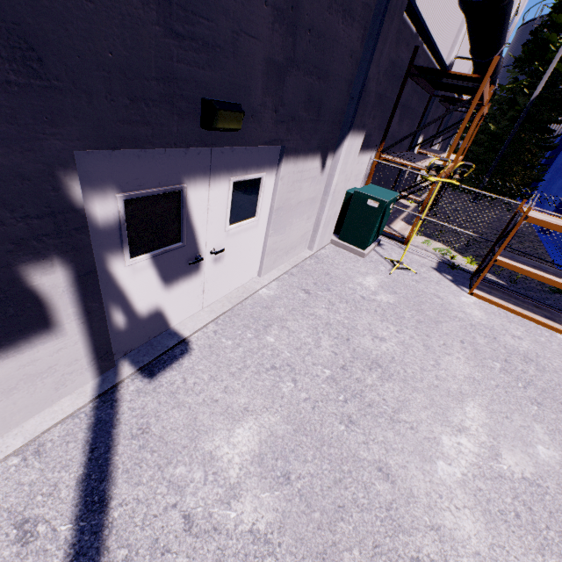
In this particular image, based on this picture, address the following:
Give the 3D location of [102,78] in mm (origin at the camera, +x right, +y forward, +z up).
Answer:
(-1308, 2057, 1481)

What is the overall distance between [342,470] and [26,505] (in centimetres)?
289

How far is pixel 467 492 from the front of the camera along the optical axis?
10.3 feet

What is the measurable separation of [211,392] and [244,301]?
6.24 feet

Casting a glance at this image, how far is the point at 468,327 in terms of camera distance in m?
5.84

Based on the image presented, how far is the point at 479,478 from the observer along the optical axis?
3.28 m

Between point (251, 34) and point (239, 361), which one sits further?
point (239, 361)

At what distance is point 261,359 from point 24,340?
8.60 ft

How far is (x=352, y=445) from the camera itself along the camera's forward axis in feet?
10.8

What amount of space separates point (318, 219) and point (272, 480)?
17.5 ft

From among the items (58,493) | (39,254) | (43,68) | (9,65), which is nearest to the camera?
(9,65)

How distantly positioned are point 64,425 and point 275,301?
3368 mm

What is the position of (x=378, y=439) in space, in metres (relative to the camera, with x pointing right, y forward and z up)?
(1.20, 3.43, -1.93)

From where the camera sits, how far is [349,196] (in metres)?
7.54

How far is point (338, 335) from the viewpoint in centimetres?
485

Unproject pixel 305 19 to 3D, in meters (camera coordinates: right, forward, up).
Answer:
(0.30, 3.50, 3.25)

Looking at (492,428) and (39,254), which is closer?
(39,254)

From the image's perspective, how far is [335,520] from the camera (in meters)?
2.68

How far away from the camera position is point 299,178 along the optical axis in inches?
206

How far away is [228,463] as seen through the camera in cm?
290

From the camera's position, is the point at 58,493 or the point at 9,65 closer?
the point at 9,65

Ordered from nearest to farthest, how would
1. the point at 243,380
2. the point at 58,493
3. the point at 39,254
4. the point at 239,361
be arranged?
the point at 39,254 < the point at 58,493 < the point at 243,380 < the point at 239,361

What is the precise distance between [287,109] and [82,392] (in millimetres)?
4439
